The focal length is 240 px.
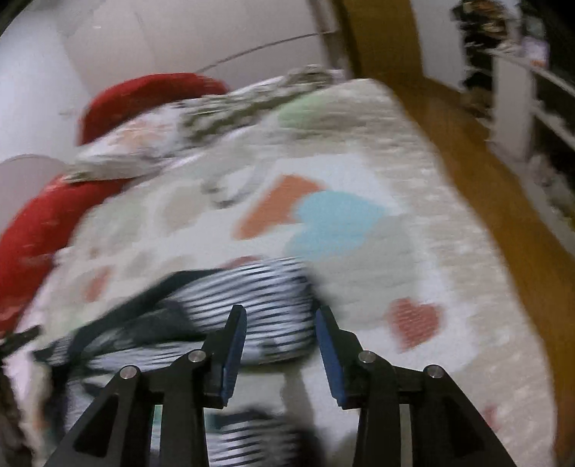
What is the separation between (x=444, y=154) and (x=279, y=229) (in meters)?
1.34

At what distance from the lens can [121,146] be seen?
0.53 m

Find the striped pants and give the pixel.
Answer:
[245,312]

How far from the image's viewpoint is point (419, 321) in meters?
0.15

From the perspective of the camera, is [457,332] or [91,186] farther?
[91,186]

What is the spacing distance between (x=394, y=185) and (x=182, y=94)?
81.6 cm

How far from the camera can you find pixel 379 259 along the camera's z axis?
191mm

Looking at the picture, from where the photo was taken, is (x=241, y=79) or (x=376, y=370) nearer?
(x=376, y=370)

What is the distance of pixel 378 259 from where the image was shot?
0.19 m

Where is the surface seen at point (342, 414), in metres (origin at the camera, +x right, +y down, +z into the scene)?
(0.039, 0.122, 0.121)

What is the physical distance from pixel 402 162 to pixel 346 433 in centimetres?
29.6

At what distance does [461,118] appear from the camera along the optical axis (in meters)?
1.32

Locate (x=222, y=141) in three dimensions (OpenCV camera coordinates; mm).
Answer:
(-154, -222, 518)

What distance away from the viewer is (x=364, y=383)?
0.06 metres

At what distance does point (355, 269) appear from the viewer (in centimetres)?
19.2

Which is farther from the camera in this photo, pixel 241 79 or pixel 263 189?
pixel 241 79

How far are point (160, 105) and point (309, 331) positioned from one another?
0.86 m

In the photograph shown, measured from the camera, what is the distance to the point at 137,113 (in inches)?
23.70
